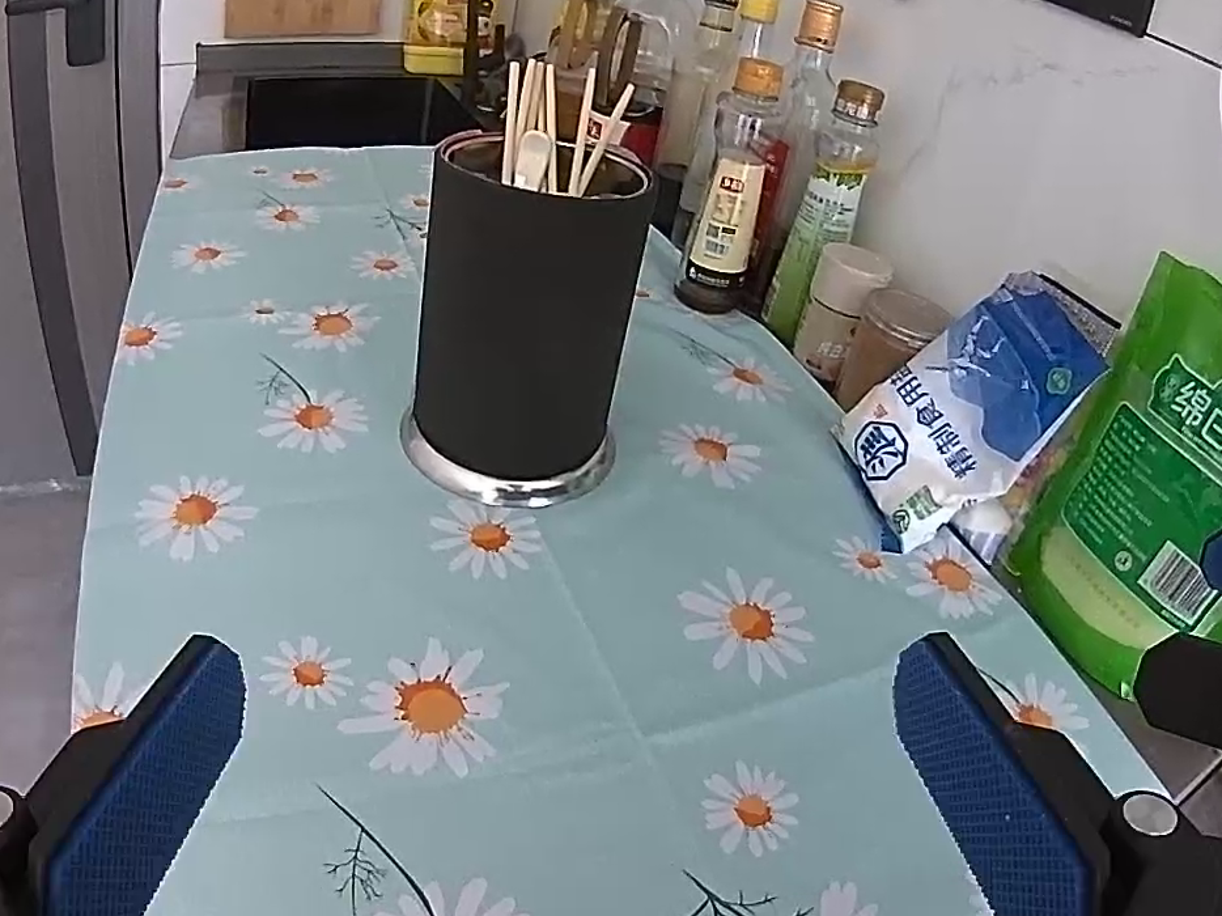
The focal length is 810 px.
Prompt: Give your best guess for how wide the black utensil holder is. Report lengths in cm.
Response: 9.9 centimeters

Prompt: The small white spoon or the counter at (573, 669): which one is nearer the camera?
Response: the counter

